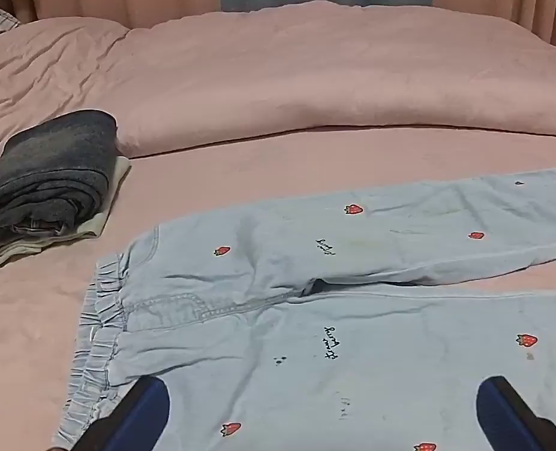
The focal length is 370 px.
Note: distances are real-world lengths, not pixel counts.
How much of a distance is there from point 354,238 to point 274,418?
0.184 m

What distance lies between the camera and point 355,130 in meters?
0.516

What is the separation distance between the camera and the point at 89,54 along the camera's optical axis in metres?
0.738

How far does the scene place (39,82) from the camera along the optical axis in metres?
0.611

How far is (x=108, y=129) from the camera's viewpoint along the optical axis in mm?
463

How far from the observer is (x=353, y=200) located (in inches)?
15.80

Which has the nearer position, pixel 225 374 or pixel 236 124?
pixel 225 374

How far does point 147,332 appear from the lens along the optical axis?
290 mm

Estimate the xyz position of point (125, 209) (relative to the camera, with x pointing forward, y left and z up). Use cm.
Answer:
(44.5, 19.3, 2.4)

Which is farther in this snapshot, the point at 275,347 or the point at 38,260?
the point at 38,260

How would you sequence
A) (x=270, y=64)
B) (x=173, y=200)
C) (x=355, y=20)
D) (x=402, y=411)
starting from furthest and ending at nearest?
(x=355, y=20) > (x=270, y=64) > (x=173, y=200) > (x=402, y=411)

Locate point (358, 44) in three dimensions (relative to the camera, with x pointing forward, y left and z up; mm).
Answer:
(665, -146, 364)

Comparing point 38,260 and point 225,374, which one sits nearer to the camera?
point 225,374

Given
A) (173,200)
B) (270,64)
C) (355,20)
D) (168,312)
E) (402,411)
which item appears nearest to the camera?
(402,411)

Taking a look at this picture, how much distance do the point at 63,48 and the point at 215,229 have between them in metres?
0.690

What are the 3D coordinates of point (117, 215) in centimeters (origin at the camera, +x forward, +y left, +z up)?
(43.8, 20.2, 1.7)

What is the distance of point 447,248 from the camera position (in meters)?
0.329

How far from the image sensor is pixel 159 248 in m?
0.363

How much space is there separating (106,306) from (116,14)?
976mm

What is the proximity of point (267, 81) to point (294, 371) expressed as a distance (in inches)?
16.43

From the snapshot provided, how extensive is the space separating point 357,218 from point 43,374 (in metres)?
0.348

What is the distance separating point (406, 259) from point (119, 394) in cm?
27.0

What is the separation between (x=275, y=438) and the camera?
0.719 ft
